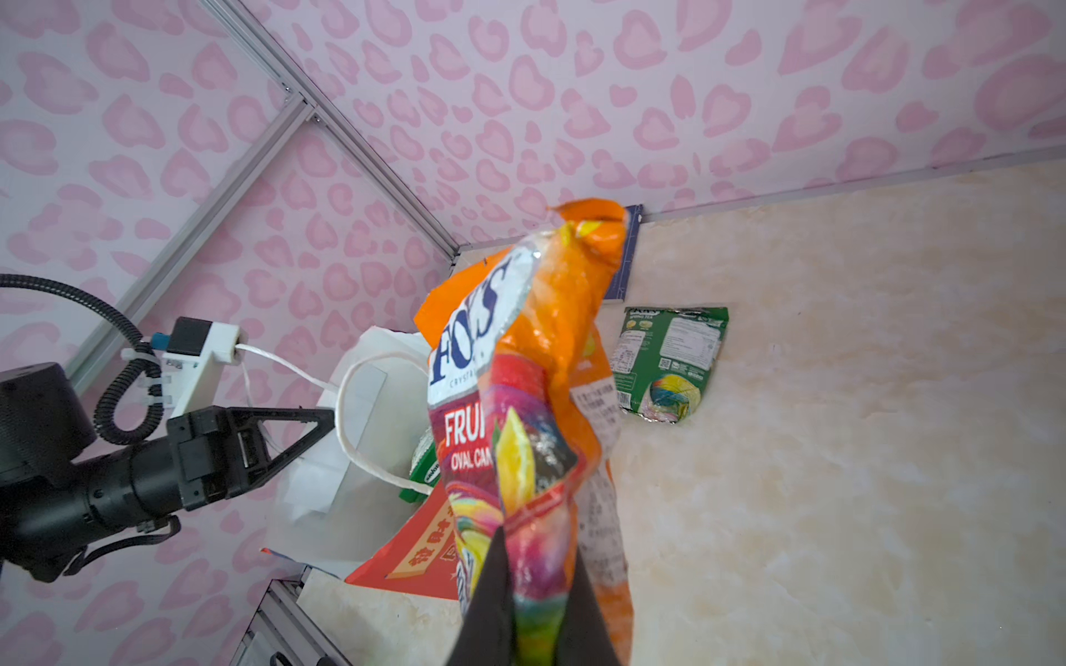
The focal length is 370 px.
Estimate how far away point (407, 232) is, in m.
0.87
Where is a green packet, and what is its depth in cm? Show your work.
Location: (668, 348)
Edges: (646, 418), (679, 309)
Span in the image = sqrt((679 - 646)**2 + (418 - 309)**2) = 114 px
Real span ~ 14.1 cm
Depth = focal length * real span / span in the image = 370 * 14.1 / 114 = 45.8 cm
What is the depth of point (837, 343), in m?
0.39
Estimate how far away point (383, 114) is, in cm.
68.4
